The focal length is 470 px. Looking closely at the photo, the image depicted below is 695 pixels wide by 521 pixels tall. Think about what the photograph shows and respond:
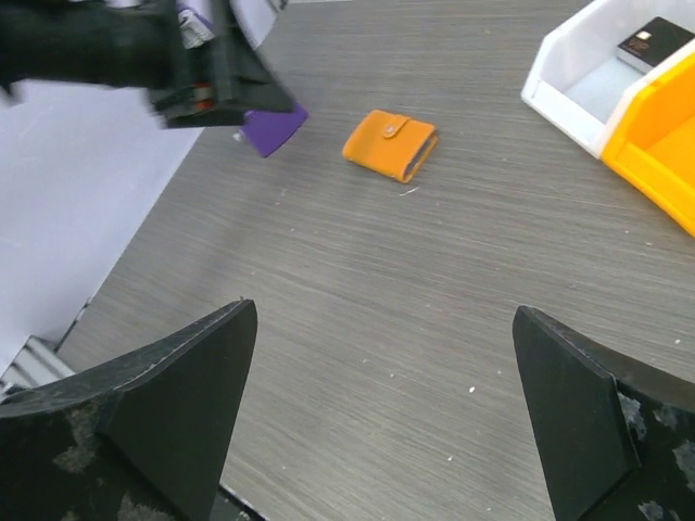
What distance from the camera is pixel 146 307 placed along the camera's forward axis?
671mm

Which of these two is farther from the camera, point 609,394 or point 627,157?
point 627,157

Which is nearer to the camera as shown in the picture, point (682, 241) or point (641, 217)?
point (682, 241)

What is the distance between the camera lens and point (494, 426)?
39.4cm

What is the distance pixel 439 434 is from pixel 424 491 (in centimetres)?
4.9

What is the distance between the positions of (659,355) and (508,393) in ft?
0.413

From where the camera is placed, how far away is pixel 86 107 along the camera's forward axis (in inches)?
28.36

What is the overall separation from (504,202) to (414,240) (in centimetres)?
10.5

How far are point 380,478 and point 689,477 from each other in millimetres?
400

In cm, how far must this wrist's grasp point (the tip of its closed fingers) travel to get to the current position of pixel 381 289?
36.0

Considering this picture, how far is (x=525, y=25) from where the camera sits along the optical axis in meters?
0.581

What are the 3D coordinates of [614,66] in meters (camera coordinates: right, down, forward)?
(0.293, -0.214, 0.489)

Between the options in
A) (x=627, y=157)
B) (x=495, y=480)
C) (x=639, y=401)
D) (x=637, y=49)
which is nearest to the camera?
(x=639, y=401)

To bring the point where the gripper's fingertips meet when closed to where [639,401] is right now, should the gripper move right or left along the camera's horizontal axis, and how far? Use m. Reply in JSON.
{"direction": "right", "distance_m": 0.037}

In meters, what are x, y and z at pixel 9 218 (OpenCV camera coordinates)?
(-0.468, -0.058, 0.692)

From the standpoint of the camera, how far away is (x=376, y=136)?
1.917ft

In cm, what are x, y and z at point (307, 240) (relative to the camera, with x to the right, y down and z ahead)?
(-4.8, -2.5, 58.8)

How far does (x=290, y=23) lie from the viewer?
835 mm

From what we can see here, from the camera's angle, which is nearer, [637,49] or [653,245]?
[653,245]

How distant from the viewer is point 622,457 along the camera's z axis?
76 millimetres

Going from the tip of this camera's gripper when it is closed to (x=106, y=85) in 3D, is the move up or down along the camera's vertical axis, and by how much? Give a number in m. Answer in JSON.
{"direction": "up", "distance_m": 0.151}

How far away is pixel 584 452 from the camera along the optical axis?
9.2 cm

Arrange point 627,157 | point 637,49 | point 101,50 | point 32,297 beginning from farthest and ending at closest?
point 32,297, point 637,49, point 627,157, point 101,50

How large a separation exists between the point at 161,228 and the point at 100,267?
155 mm

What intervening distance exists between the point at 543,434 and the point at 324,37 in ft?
2.537

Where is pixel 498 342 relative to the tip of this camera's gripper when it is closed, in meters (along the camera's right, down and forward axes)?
(0.130, 0.058, 0.274)

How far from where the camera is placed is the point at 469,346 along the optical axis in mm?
435
